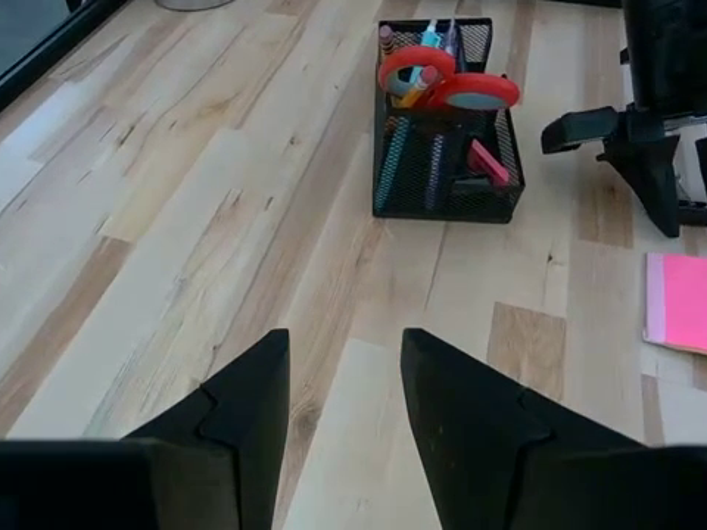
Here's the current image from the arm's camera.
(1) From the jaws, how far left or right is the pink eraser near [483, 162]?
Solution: 117 mm right
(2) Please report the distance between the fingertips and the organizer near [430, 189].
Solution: 263 mm
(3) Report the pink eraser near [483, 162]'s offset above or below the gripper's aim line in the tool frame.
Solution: 11 mm up
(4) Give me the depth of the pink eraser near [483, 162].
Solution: 341 mm
